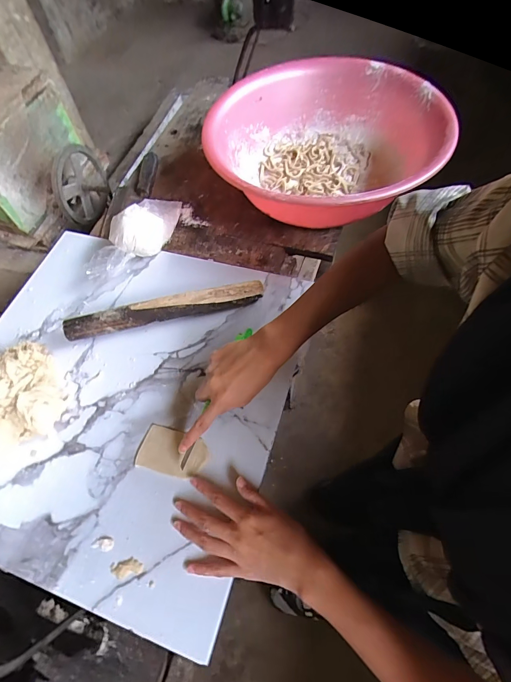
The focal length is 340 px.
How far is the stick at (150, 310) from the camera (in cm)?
52.9
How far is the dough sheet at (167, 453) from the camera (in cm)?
44.1
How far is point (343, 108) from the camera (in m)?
0.565
